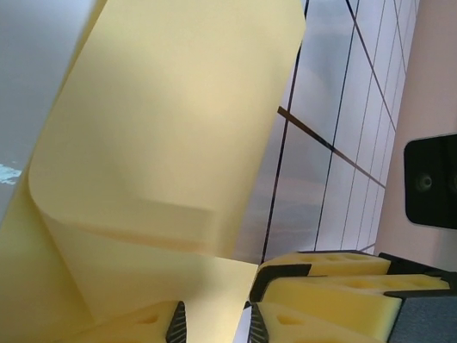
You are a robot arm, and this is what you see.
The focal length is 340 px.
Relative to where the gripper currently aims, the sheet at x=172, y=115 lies one inch to the left and two inches up.
